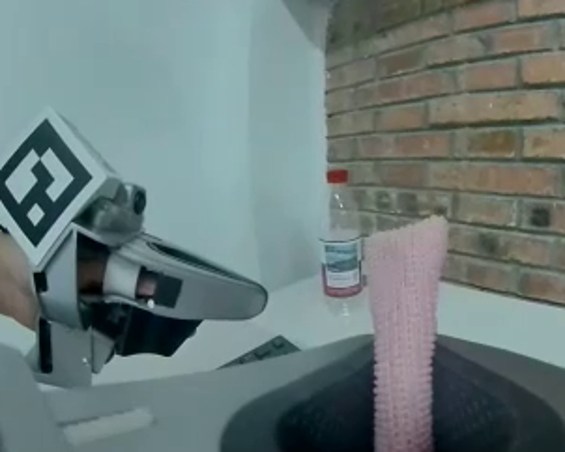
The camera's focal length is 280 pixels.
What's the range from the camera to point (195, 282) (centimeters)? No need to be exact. 19
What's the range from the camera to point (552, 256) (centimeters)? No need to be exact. 30
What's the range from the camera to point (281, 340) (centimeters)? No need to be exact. 36
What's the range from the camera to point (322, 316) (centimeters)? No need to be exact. 45
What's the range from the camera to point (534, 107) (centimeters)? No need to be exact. 28
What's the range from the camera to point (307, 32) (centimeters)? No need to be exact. 64
